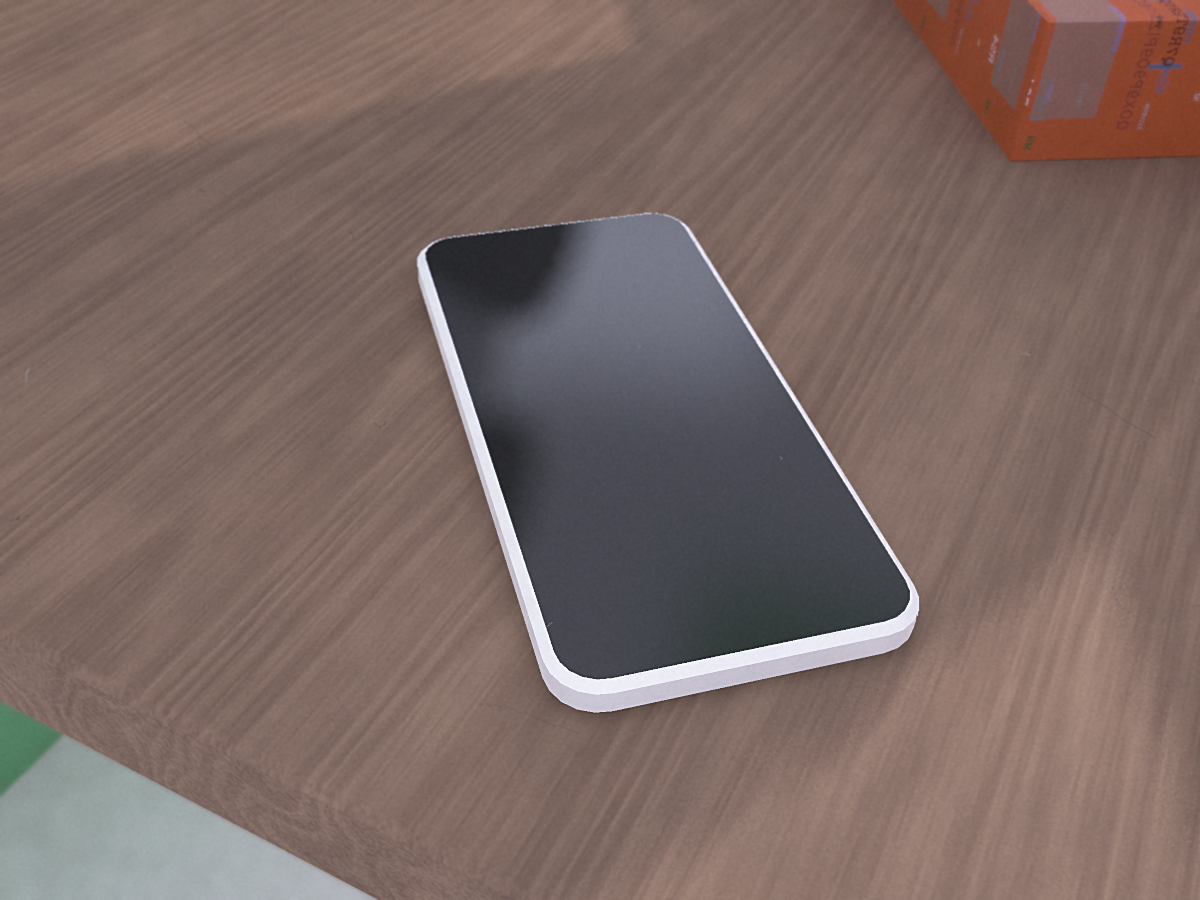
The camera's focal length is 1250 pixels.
the phone at (651, 467) further than 100 millimeters from cam Answer: yep
In this picture, how far from the camera is the surface at (934, 741)? Answer: 215 millimeters from the camera.
I need to know which of the surface at (948, 66) and the surface at (734, 435) is farther from the camera. Answer: The surface at (948, 66) is farther.
Can you measure the phone at (651, 467) to the surface at (659, 369)? Answer: 33 millimeters
What's farther from the viewpoint: the surface at (1012, 686) or the surface at (794, 434)? Answer: The surface at (794, 434).
